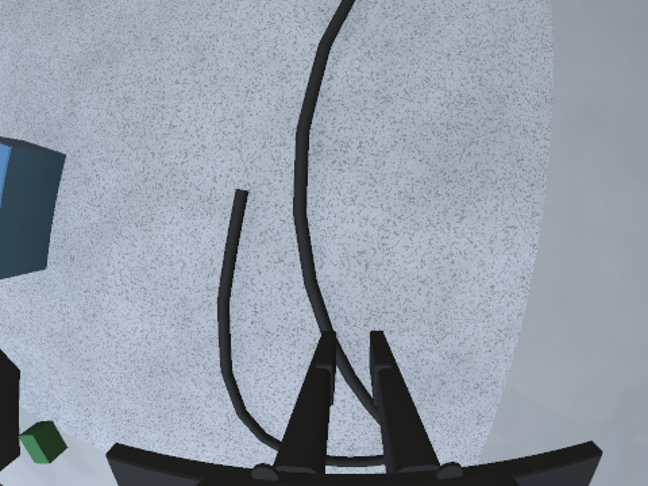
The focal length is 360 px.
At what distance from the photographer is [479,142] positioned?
16.1cm

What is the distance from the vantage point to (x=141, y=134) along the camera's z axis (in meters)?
0.175

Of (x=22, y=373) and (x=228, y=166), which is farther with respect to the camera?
(x=22, y=373)

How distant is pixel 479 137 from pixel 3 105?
33.0cm

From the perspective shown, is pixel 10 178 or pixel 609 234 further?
pixel 609 234

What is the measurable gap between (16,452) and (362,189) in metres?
0.384

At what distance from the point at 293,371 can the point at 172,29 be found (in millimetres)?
203

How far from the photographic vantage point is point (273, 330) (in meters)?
0.178

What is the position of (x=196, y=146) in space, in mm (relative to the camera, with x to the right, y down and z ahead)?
(-66, -49, 173)

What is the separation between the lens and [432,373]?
0.571 ft

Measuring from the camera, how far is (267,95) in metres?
0.167

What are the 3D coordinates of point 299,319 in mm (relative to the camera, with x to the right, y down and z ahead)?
(-13, 38, 177)

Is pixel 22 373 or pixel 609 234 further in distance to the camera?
pixel 22 373

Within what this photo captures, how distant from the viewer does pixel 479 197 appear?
0.164 metres

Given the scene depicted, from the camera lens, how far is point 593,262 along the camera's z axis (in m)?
0.162

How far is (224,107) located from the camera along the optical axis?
17.0cm

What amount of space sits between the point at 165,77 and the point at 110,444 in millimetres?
245
